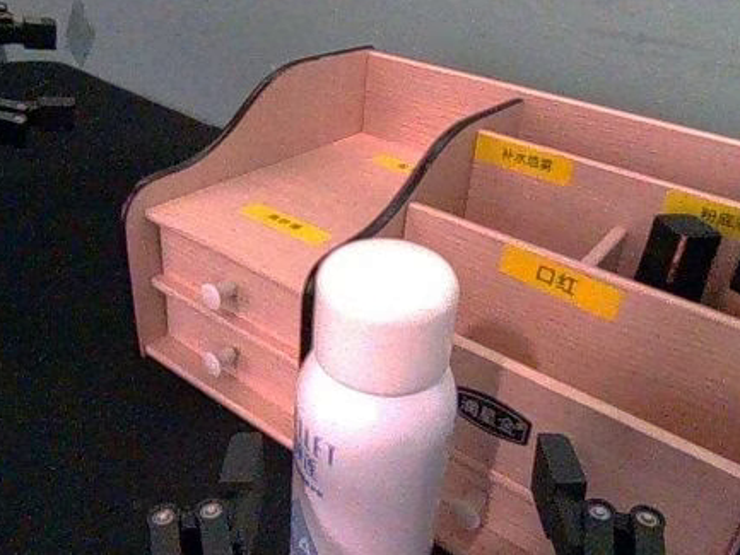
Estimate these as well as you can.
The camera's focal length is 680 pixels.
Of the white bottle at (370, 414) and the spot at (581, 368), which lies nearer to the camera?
The white bottle at (370, 414)

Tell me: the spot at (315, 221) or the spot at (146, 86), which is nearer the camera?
The spot at (315, 221)

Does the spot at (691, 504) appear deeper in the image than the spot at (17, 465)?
Nope

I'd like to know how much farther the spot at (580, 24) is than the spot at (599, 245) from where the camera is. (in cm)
Around 12 centimetres

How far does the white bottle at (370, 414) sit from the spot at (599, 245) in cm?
Around 16 centimetres

